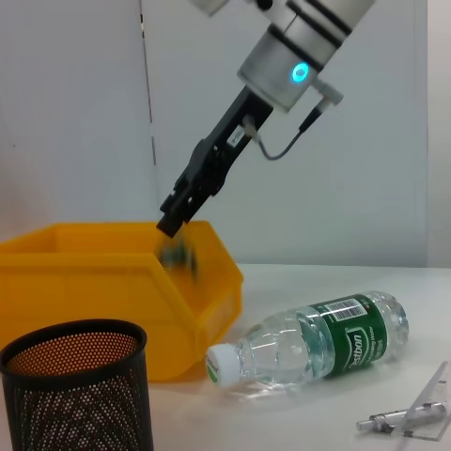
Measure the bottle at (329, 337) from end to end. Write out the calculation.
Actual span ≈ 17.9 cm
Edges: (207, 371), (406, 317)
Span in pixels = √((406 - 207)² + (371 - 317)²) = 206 px
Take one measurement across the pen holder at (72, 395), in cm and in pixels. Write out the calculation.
Actual span ≈ 7.6 cm
Edges: (4, 392), (146, 383)
Span in pixels = √((146 - 4)² + (392 - 383)²) = 142 px
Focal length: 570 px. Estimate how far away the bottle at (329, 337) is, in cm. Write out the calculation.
Depth = focal length · actual span / span in pixels = 570 · 17.9 / 206 = 49.5 cm
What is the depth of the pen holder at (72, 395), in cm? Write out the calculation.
Depth = focal length · actual span / span in pixels = 570 · 7.6 / 142 = 30.5 cm
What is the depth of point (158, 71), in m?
0.853
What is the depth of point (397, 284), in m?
0.723
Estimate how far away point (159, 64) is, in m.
0.850
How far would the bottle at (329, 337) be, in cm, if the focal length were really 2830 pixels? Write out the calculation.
Depth = focal length · actual span / span in pixels = 2830 · 17.9 / 206 = 245.9 cm
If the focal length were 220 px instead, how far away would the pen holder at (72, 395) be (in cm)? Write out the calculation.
Depth = focal length · actual span / span in pixels = 220 · 7.6 / 142 = 11.8 cm
